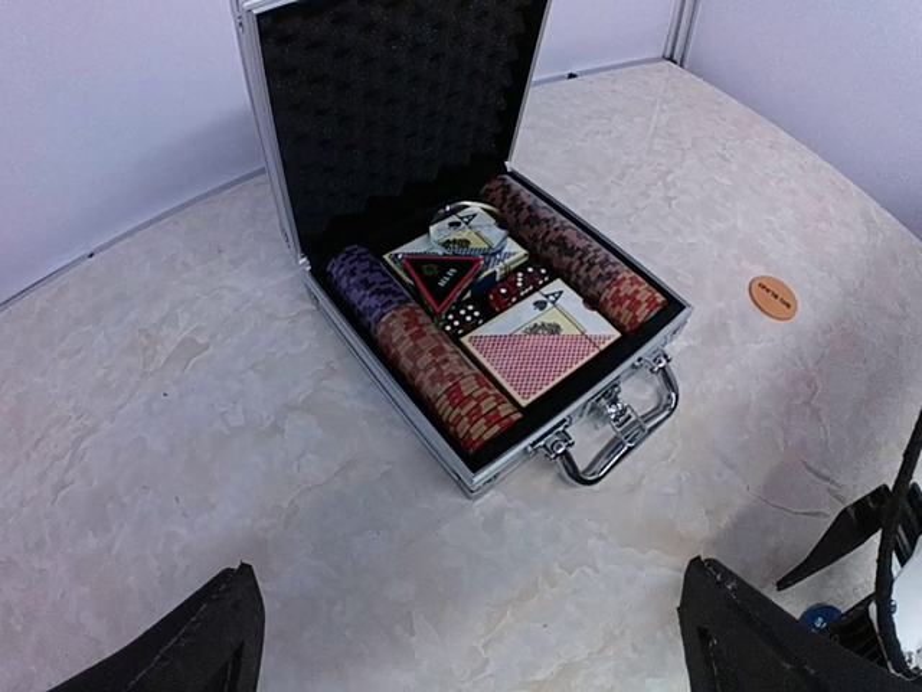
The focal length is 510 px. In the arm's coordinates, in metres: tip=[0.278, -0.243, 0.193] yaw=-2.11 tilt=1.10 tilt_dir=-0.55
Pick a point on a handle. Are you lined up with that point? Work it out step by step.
Handle: at (631, 426)
Going straight down, the gripper lands at: (461, 647)
Offset right in the image ≈ 0.108 m
Offset up in the image ≈ 0.127 m
Image right, in the arm's axes = (cos(yaw), sin(yaw)) = (cos(-2.11), sin(-2.11)) = (-0.513, -0.858)
Image up, in the arm's axes = (-sin(yaw), cos(yaw)) = (0.858, -0.513)
Move = offset right * image right + offset up * image up = 0.108 * (-0.513, -0.858) + 0.127 * (0.858, -0.513) = (0.054, -0.158) m
Goal = tip + move = (0.278, -0.243) + (0.054, -0.158) = (0.332, -0.401) m
Length of the move = sqrt(0.054^2 + (-0.158)^2) = 0.167 m
Lined up (within 0.02 m)? 0.167 >= 0.02, so no
